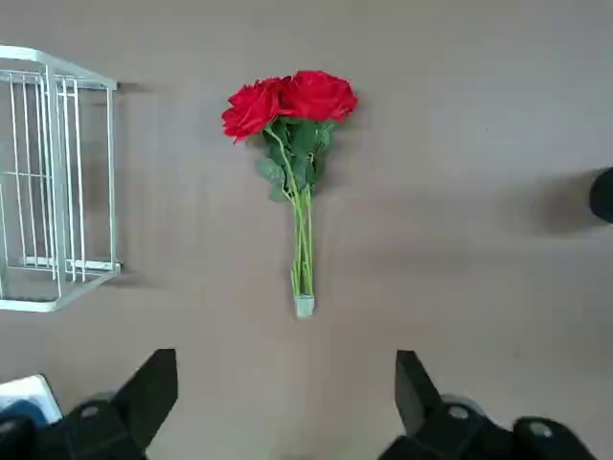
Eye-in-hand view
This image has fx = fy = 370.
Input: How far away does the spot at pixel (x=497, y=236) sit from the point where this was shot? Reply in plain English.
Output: The depth is 61.8 cm.
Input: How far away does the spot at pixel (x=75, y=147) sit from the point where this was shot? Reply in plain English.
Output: The depth is 60.6 cm.
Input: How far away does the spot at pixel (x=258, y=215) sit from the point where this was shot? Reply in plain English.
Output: The depth is 62.5 cm.
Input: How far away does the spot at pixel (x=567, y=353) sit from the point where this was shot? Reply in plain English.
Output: The depth is 65.3 cm.
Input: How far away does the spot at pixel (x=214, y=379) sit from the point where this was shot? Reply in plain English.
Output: The depth is 68.4 cm.
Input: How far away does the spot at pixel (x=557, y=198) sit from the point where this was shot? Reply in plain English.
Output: The depth is 60.3 cm.
